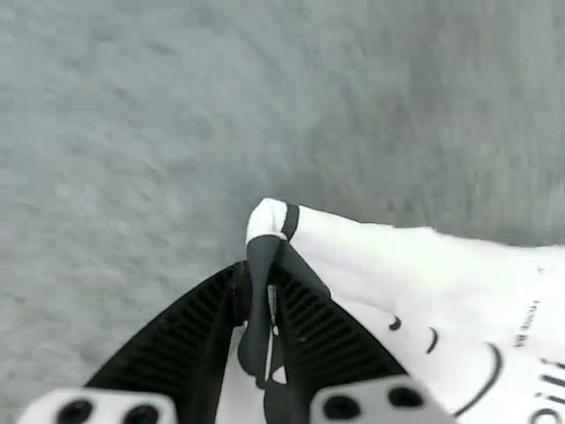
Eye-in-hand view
how far away is point x=61, y=355 from the camera in this shot
Tell me briefly.
0.134 metres.
Point x=226, y=92 and point x=226, y=279: which is further from the camera? Answer in a sentence.
The farther one is point x=226, y=92.
How much distance separates the camera from point x=350, y=113? Answer in a sentence.
The camera is 0.148 metres from point x=350, y=113.
